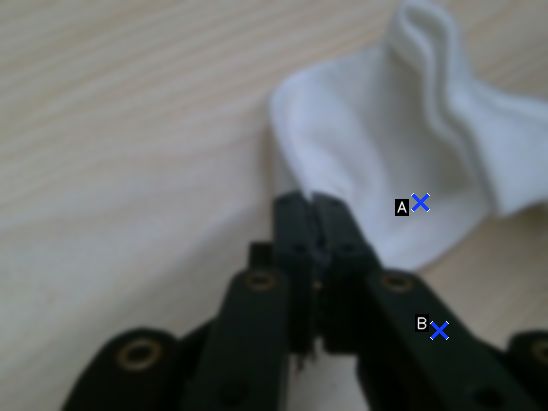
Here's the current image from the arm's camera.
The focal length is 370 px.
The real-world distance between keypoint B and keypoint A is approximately 6.4 centimeters.
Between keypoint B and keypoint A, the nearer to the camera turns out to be keypoint B.
